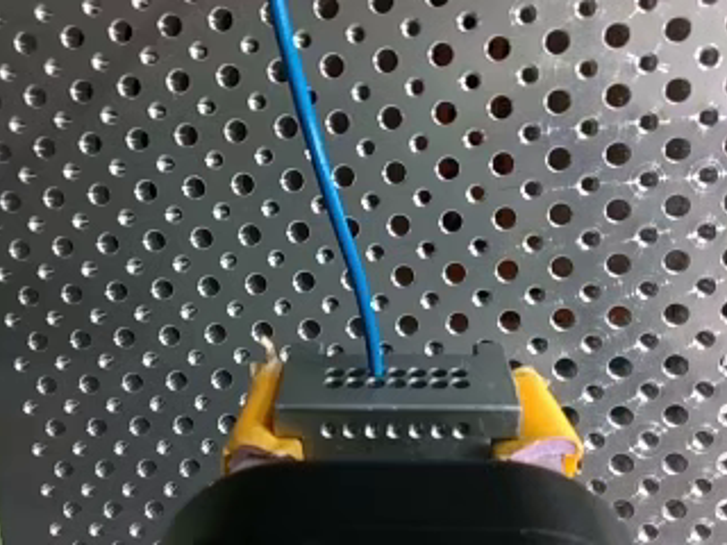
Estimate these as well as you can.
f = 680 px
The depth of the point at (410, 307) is 10.6 inches.
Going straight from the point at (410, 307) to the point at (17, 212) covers 6.6 inches.
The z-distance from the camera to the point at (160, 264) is 11.1 inches.
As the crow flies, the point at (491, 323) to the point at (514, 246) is 1.2 inches.
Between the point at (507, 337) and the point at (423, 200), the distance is 2.5 inches.
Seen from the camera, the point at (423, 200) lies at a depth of 10.4 inches.
